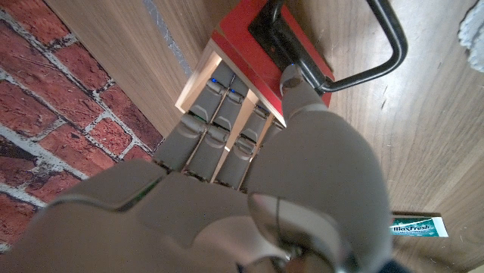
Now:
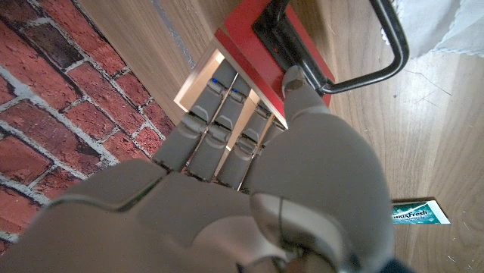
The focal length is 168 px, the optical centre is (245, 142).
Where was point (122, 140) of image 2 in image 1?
[70, 136]
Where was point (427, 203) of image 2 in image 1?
[432, 219]
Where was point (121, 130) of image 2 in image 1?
[68, 123]
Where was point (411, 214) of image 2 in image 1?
[412, 227]
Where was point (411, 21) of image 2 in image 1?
out of view
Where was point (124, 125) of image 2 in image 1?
[72, 116]
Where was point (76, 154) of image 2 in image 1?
out of view
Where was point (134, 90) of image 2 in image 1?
[85, 69]
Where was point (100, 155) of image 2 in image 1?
[37, 158]
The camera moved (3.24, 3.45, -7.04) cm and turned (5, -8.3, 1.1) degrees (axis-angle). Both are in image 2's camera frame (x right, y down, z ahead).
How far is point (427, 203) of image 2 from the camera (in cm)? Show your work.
Match in image 1: (432, 219)
Lens distortion: small, but non-square pixels can throw off triangulation
Depth by eye ≈ 28.7 cm
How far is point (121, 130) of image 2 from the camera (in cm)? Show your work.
Match in image 1: (68, 123)
Lens distortion: small
With the camera's turn undone = (68, 123) rotated by (-5, 8.3, -1.1) degrees = (113, 142)
Parallax in y = 142 − 130 = 12 px
Pixels from centre = 142 − 142 = 0 px
Depth = (focal length × move down − pixels from centre × move ahead) ÷ parallax = (168 × 3.45 − 0 × (-7.04)) ÷ 12 = (579.6 − 0) ÷ 12 = 579.6 ÷ 12 = 48.3 cm
